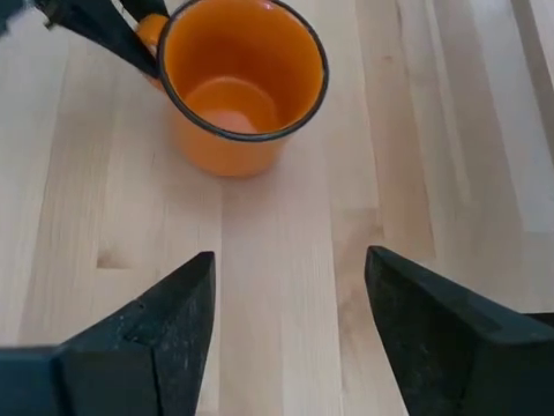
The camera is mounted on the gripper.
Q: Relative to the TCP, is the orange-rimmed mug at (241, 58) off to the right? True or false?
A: false
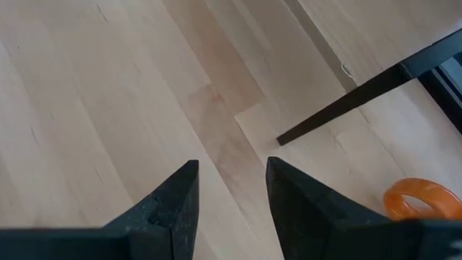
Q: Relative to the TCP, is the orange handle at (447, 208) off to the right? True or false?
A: true
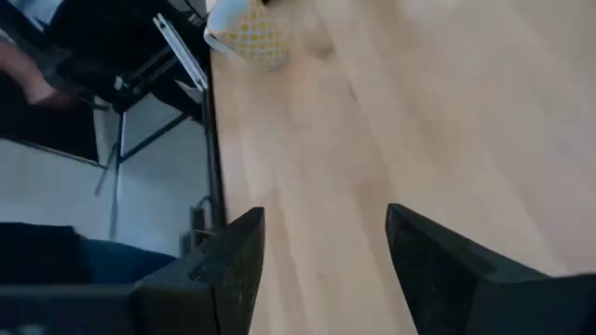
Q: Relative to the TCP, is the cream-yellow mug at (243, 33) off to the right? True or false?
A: false
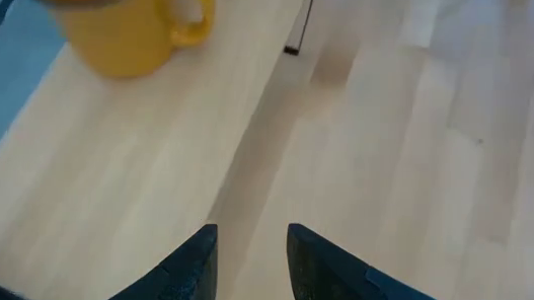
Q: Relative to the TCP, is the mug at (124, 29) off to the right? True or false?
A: false
